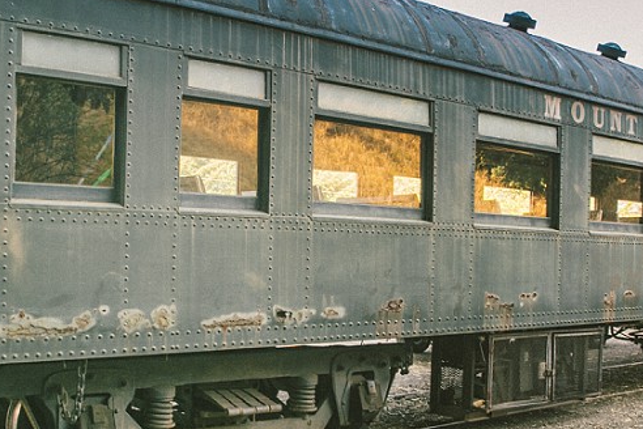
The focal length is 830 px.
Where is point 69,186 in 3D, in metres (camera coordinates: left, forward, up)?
(1.55, 5.06, 0.17)

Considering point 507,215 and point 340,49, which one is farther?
point 507,215

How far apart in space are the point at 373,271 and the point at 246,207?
125cm

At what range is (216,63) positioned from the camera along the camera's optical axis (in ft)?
18.8

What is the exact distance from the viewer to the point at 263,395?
20.2 ft

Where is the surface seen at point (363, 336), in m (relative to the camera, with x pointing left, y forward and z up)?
(-0.32, 6.40, -0.94)

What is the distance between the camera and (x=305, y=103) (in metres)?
6.15

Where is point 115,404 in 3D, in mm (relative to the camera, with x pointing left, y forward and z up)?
(1350, 5340, -1247)

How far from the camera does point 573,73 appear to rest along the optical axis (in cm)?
860

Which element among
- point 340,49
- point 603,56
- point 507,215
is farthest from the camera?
point 603,56

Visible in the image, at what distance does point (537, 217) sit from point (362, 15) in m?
2.74

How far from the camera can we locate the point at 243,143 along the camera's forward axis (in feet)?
19.3

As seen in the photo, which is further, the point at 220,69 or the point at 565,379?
the point at 565,379

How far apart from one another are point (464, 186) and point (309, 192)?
5.77 ft

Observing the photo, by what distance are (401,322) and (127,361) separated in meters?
2.33

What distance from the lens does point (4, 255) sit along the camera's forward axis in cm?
470

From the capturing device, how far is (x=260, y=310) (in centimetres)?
579

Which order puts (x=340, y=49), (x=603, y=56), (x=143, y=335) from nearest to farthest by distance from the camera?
(x=143, y=335)
(x=340, y=49)
(x=603, y=56)

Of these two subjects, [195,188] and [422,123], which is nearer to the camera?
[195,188]

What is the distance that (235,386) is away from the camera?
6151mm

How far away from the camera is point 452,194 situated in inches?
284

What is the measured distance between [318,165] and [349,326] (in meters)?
1.24

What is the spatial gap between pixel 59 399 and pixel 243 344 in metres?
1.29
